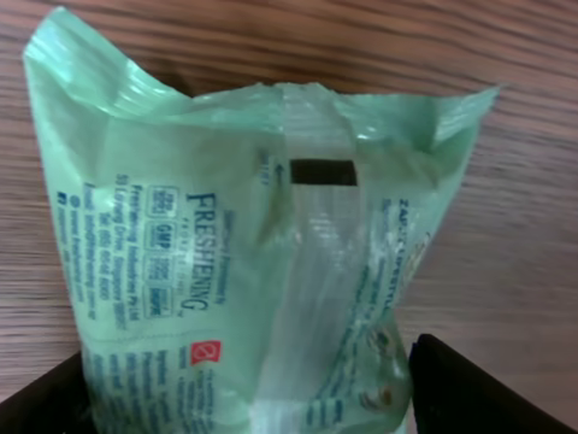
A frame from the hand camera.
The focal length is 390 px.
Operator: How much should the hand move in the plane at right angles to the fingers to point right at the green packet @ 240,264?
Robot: left by 4 millimetres / up by 36 millimetres
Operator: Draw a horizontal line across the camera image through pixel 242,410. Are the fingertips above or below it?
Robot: above
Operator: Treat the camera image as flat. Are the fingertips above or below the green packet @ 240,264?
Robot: below
